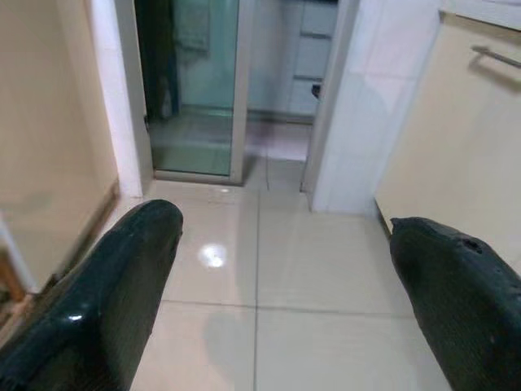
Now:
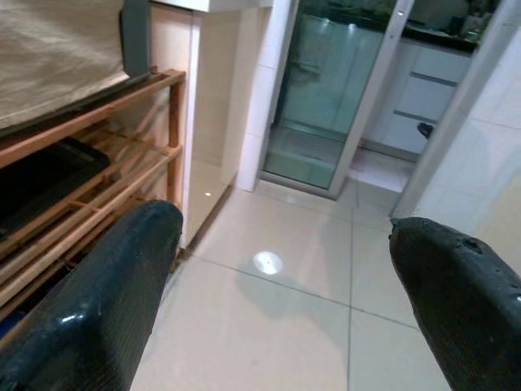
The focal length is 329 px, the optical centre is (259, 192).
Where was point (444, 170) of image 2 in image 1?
[335, 133]
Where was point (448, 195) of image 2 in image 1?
[347, 159]
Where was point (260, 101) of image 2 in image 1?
[115, 93]
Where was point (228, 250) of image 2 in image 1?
hidden
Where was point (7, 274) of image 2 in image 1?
out of view
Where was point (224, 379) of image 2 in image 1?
out of view
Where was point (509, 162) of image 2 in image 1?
[396, 112]
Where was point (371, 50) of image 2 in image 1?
[232, 13]
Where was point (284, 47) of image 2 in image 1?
[125, 24]
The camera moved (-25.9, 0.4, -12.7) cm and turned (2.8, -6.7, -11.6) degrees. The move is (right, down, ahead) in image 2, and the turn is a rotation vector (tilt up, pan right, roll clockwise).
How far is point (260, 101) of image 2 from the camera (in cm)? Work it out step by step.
Match in image 1: (115, 93)
Lens distortion: small
Without the rotation = (115, 93) rotated by (-2.8, 6.7, 11.6) degrees = (180, 92)
Shift in x = 180 − 260 = -80 px
Pixels from centre = 180 − 259 = -79 px
Depth = (focal length × move right − pixels from centre × move ahead) ÷ shift = (329 × (-25.9) − (-79) × (-12.7)) ÷ (-80) = (-8521.1 − 1003.3) ÷ (-80) = -9524.4 ÷ (-80) = 119.1 cm
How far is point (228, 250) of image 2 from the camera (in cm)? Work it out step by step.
Match in image 1: hidden, so can't triangulate
Depth by eye ≈ 111.0 cm
